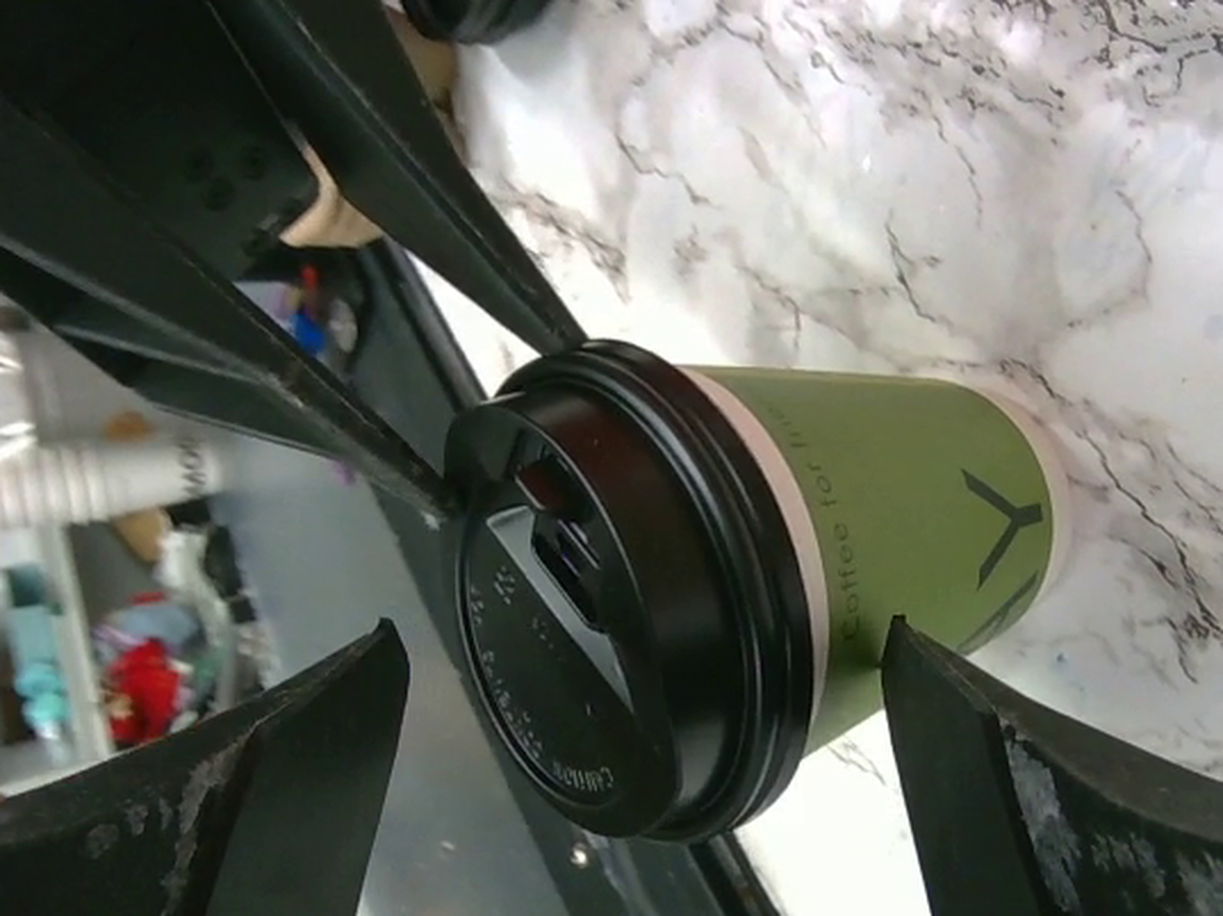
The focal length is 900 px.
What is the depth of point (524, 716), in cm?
17.0
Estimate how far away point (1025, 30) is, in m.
0.193
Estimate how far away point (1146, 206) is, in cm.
18.0
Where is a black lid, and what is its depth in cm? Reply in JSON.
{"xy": [634, 607], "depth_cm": 12.7}
